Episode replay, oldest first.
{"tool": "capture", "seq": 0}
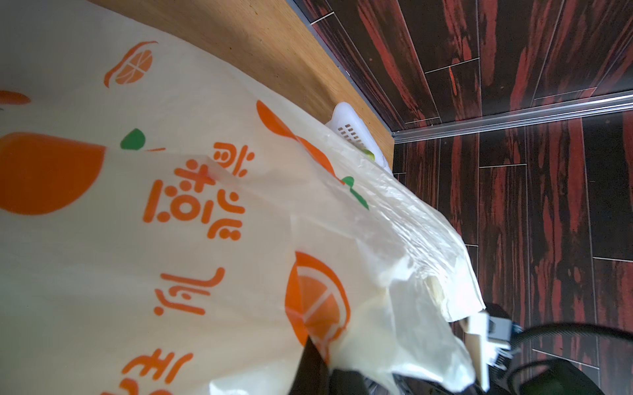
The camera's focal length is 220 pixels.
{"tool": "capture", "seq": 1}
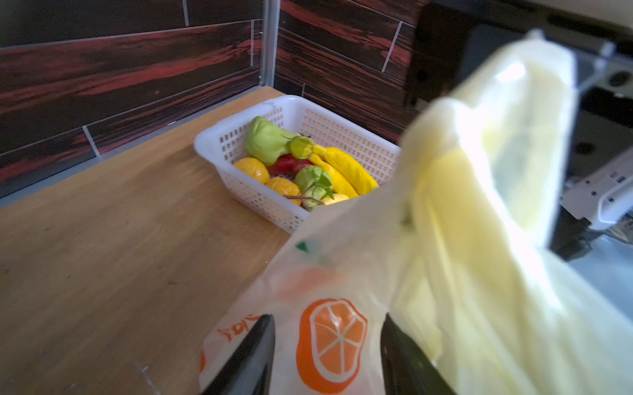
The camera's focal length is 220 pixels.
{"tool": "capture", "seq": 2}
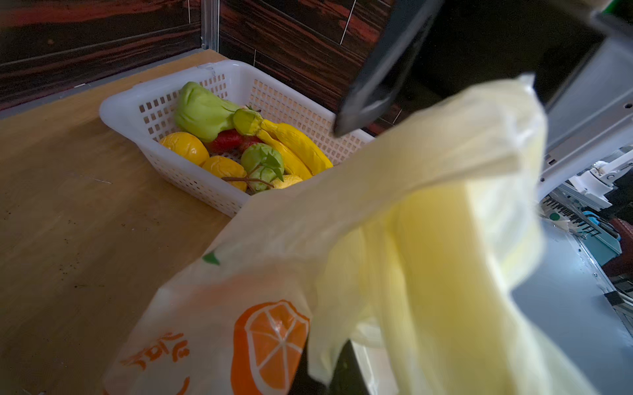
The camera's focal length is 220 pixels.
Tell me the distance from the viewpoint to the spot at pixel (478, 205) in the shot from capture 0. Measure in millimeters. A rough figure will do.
Estimated at 668 mm.

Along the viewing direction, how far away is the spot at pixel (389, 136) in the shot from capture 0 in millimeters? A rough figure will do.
Estimated at 768 mm.

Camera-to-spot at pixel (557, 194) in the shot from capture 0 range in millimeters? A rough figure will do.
Somewhere near 576 mm.

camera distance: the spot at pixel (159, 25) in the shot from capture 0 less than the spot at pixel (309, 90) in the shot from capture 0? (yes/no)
yes

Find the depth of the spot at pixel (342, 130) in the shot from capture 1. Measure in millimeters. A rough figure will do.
Close to 458 mm.

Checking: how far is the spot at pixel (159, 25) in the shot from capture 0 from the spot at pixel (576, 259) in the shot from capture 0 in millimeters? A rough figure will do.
I'd say 888 mm.

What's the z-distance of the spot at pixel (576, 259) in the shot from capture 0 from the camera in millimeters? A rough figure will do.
535 mm or so.

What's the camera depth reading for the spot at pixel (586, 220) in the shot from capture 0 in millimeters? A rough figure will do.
The depth is 539 mm.

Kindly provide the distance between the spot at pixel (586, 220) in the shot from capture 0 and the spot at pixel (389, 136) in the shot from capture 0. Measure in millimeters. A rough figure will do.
Close to 536 mm.

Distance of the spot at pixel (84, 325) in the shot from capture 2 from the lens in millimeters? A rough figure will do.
Estimated at 211 mm.

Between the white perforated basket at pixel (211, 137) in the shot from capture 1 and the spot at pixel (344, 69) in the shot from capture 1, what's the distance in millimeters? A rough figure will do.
476 mm

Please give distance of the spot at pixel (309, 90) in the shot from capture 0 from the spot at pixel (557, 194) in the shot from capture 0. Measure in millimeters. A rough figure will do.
About 676 mm.

